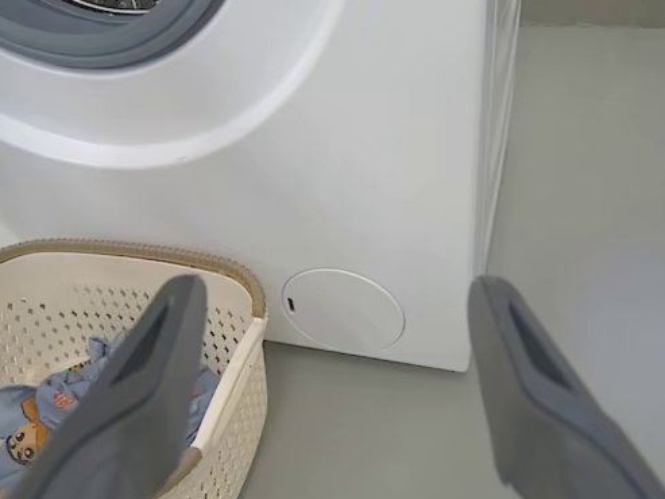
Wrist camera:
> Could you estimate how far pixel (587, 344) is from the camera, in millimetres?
613 millimetres
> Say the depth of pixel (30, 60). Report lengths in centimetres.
49.1 centimetres
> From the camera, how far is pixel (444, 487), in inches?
21.0 inches
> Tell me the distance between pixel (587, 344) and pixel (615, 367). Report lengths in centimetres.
3.0 centimetres
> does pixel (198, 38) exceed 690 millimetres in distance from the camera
no
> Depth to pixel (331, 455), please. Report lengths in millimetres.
563 millimetres
